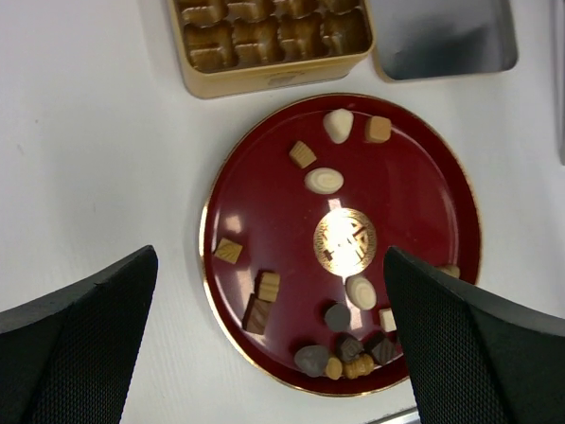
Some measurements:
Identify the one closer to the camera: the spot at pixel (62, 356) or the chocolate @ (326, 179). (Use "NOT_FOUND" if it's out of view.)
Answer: The spot at pixel (62, 356)
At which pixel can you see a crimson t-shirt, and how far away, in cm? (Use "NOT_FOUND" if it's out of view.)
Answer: NOT_FOUND
